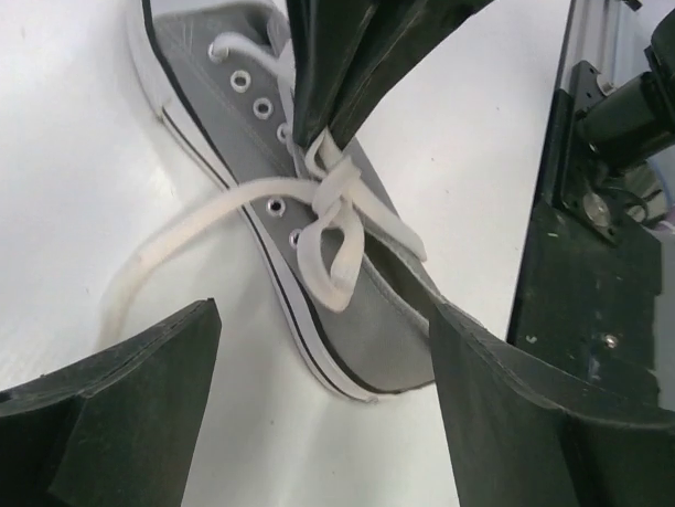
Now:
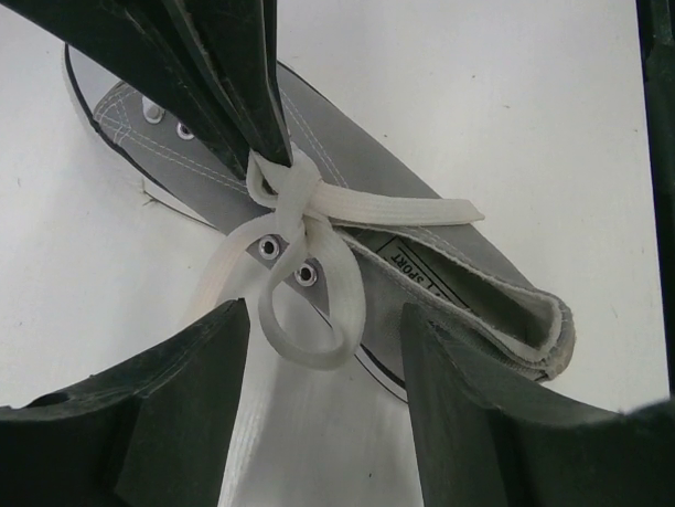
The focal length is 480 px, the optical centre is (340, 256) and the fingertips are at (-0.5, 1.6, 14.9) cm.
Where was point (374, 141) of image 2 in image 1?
[371, 167]
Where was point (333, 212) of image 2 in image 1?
[357, 203]
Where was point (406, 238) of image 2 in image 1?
[384, 247]
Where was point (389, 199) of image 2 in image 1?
[389, 213]
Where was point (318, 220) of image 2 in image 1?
[347, 203]
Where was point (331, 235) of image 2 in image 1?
[356, 218]
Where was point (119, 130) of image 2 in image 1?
[176, 48]
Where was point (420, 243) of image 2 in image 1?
[395, 255]
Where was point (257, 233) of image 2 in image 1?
[277, 191]
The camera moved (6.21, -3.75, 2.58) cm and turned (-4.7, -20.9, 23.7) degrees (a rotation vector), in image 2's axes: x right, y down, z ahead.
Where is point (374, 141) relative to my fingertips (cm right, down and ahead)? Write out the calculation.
In image 1: (371, 167)
Lens distortion: small
Without the rotation = (371, 167) rotated by (4.7, 20.9, -23.7) degrees = (503, 73)
Shift in x = 503 − 374 = 129 px
Pixels from centre = 503 − 340 = 163 px
Depth = (focal length × move right − pixels from centre × move ahead) ÷ shift = (480 × 6.21 − 163 × 2.58) ÷ 129 = (2980.8 − 420.54) ÷ 129 = 2560.26 ÷ 129 = 19.8 cm
Right of the camera = (x − centre x) × depth ÷ focal length = (374 − 340) × 19.8 ÷ 480 = 1.4 cm
Down from the camera = (y − centre y) × depth ÷ focal length = (141 − 256) × 19.8 ÷ 480 = -4.7 cm
From the fingertips = (right, down, depth) − fingertips = (1.4, -4.7, 19.8) − (-0.5, 1.6, 14.9) = (1.9, -6.3, 4.9) cm
If I closed now, would that point be between the fingertips? no
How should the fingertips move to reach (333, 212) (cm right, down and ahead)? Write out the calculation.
In image 1: (357, 203)
Lens distortion: small
Without the rotation = (357, 203) rotated by (4.7, 20.9, -23.7) degrees = (505, 117)
Shift in x = 505 − 333 = 172 px
Pixels from centre = 505 − 340 = 165 px
Depth = (focal length × move right − pixels from centre × move ahead) ÷ shift = (480 × 6.21 − 165 × 2.58) ÷ 172 = (2980.8 − 425.7) ÷ 172 = 2555.1 ÷ 172 = 14.9 cm
Right of the camera = (x − centre x) × depth ÷ focal length = (333 − 340) × 14.9 ÷ 480 = -0.2 cm
Down from the camera = (y − centre y) × depth ÷ focal length = (212 − 256) × 14.9 ÷ 480 = -1.4 cm
From the fingertips = (right, down, depth) − fingertips = (-0.2, -1.4, 14.9) − (-0.5, 1.6, 14.9) = (0.3, -3.0, 0.0) cm
If I closed now, would that point be between the fingertips? no
